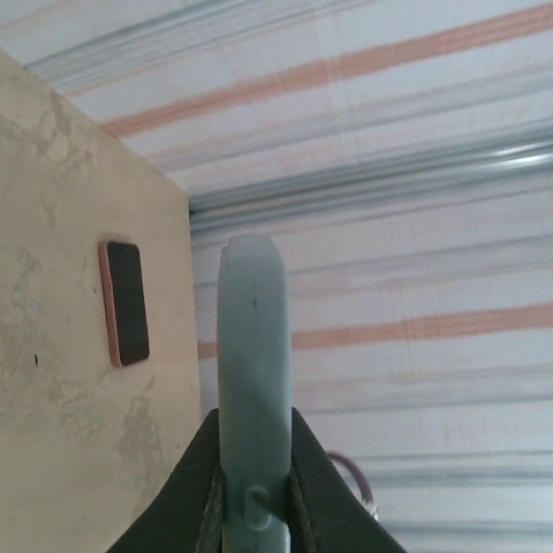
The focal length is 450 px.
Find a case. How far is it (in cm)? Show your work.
Position in the image: (254, 369)
Edges: (217, 394), (290, 393)
Size in the image = sqrt((290 - 217)^2 + (394 - 393)^2) = 73 px
Physical size ≈ 1.2 cm
Depth = focal length * physical size / size in the image = 450 * 1.2 / 73 = 7.4 cm
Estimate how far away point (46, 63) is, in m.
0.436
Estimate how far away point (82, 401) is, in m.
0.451
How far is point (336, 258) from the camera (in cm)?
77.0
